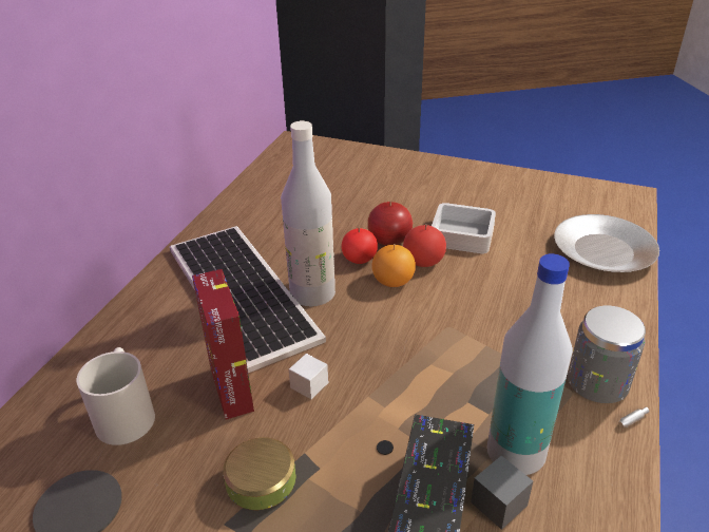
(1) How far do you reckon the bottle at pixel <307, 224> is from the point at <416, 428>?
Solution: 0.357 m
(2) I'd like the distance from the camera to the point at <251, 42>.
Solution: 1.396 m
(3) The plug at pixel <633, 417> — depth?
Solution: 0.880 m
